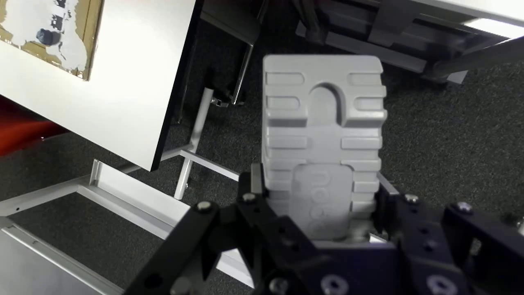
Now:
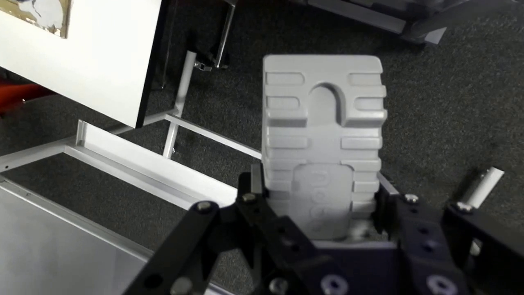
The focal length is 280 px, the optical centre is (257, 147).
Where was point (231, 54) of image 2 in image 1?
[248, 91]
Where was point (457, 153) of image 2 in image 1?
[488, 197]
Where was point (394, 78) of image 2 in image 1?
[416, 117]
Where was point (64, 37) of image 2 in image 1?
[86, 79]
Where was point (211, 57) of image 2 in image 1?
[228, 94]
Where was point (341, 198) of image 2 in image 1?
moved
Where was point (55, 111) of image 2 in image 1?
[73, 143]
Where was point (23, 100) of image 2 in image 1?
[41, 137]
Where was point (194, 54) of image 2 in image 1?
[211, 91]
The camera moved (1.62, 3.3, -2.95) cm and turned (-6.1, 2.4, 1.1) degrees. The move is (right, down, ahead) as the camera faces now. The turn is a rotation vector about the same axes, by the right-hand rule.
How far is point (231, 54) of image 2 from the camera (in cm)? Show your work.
Same point in image 1: (248, 91)
Lens distortion: small
Corrected for the turn = (248, 91) rotated by (6.1, -2.4, -1.1) degrees = (234, 59)
Parallax in y = 59 − 54 = 5 px, too small to triangulate
Depth ≈ 124.7 cm
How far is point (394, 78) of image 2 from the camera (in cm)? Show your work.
Same point in image 1: (416, 117)
Lens distortion: small
Corrected for the turn = (416, 117) rotated by (6.1, -2.4, -1.1) degrees = (403, 84)
Parallax in x = 403 − 394 = 9 px, too small to triangulate
Depth ≈ 111.6 cm
